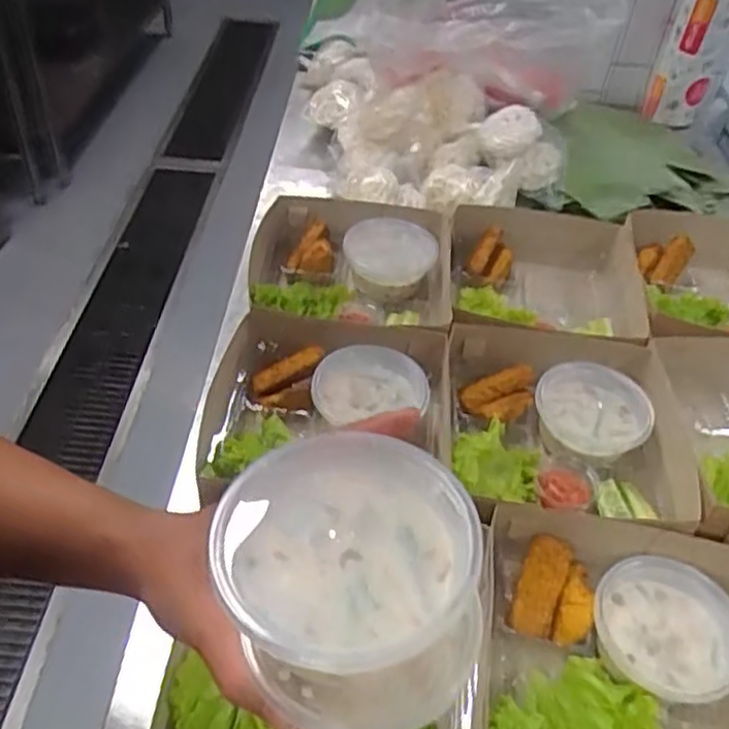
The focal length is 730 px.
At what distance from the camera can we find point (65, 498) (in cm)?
39.1

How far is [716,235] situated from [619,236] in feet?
0.44

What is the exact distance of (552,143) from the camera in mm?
1018

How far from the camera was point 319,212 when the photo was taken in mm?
886

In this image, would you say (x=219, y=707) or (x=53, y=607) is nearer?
(x=219, y=707)

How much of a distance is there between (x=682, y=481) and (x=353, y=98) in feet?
2.34

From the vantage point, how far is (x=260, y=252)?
89.5 cm

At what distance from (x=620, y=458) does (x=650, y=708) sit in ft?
0.80

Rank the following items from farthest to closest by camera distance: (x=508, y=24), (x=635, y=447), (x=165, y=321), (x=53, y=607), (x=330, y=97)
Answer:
(x=165, y=321) → (x=53, y=607) → (x=330, y=97) → (x=508, y=24) → (x=635, y=447)

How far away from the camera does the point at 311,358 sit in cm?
70.7

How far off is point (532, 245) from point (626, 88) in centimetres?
60.7

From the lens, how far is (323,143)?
1.13 meters

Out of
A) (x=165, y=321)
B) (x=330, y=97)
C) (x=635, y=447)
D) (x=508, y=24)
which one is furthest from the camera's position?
(x=165, y=321)

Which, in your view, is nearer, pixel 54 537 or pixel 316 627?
pixel 316 627

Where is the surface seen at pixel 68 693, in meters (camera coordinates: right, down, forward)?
(-0.568, 0.631, 1.409)

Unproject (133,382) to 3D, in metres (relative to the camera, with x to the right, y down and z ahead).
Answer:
(-0.636, 0.050, 2.021)

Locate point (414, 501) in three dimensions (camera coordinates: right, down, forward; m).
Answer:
(0.021, 0.058, 0.313)

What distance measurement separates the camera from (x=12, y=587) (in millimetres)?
1494

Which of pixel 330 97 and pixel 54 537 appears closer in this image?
pixel 54 537

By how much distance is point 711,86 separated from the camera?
3.982ft

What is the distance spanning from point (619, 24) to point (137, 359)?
1655 mm

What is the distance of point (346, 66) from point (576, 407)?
0.77 metres

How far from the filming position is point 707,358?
30.04 inches
